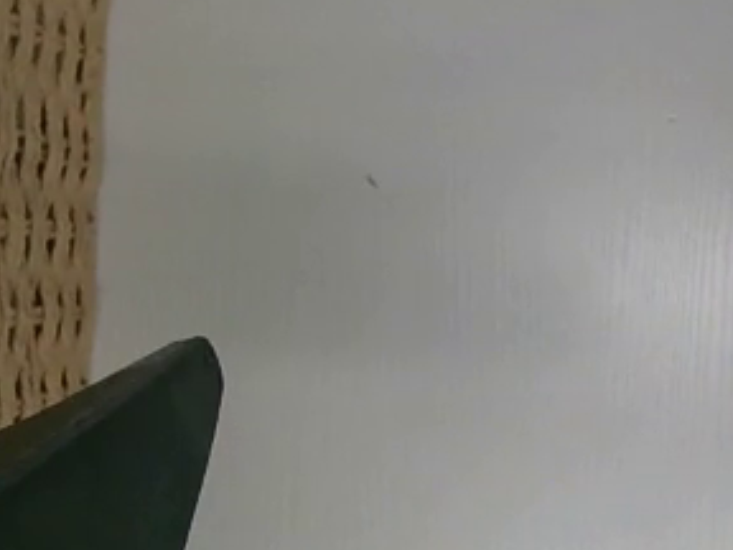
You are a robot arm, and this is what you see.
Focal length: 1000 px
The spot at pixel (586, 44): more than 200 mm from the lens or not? yep
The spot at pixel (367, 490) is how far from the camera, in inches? 17.7 in
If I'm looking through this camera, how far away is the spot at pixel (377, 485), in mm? 449 mm
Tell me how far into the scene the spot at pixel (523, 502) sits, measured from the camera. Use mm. 439 mm
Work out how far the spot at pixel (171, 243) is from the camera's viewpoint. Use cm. 46.0 cm
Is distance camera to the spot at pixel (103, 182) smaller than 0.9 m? yep
